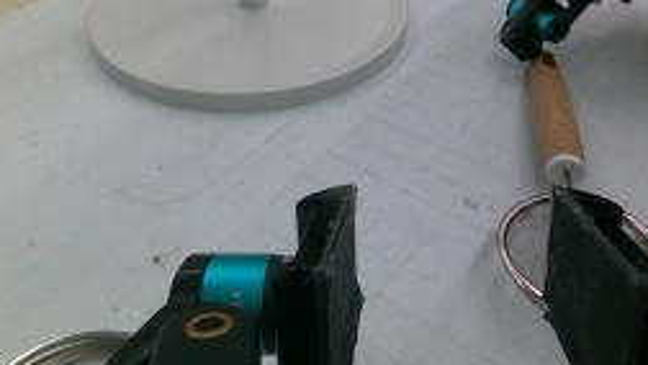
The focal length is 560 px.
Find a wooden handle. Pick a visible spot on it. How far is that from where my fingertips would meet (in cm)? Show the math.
Where the fingertips would meet: at (446, 242), depth ≈ 11.4 cm
Wooden handle: at (556, 114), depth ≈ 29.7 cm
Forward = object depth - fingertip depth = 29.7 - 11.4 = 18.3 cm
Right of the fingertips ≈ 7.4 cm
Down from the fingertips ≈ -5.6 cm
Total distance = √(forward² + right² + down²) = √(18.3² + 7.4² + (-5.6)²) = 20.5 cm
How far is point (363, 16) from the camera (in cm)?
37.1
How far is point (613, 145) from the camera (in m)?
0.312
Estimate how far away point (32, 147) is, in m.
0.286
